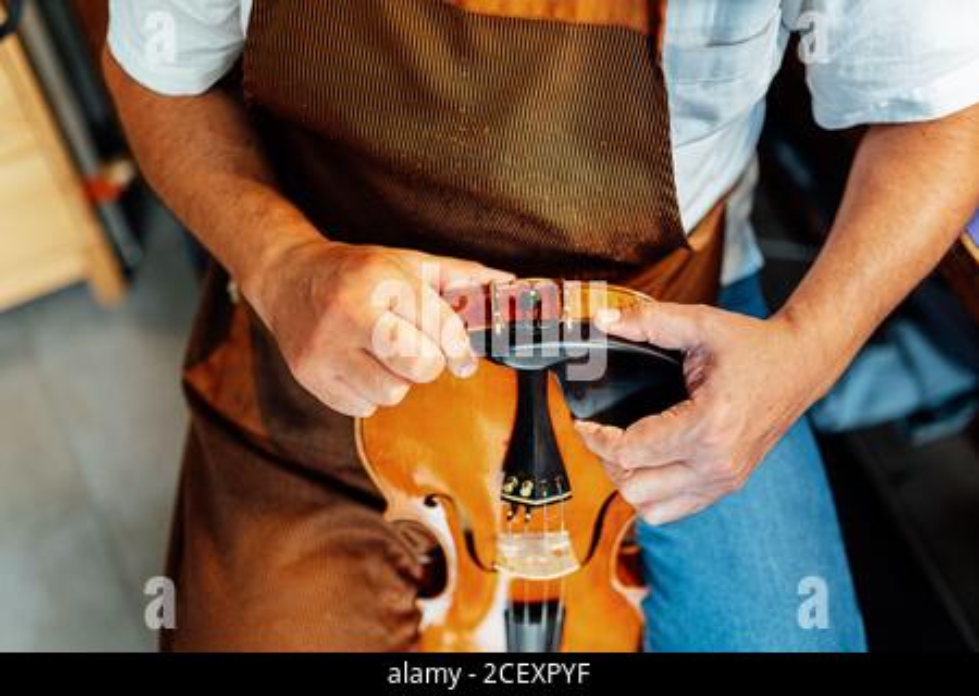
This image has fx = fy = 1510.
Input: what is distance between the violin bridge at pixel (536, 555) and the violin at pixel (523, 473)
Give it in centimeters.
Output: 5.9
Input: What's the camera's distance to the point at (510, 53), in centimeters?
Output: 68.2
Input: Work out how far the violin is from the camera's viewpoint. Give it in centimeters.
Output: 76.1
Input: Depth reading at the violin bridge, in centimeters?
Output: 79.6
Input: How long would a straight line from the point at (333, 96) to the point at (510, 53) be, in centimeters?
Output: 9.3
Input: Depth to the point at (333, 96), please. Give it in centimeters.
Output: 72.1
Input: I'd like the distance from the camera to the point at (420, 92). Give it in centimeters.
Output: 70.4
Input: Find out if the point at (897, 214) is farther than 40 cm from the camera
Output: yes
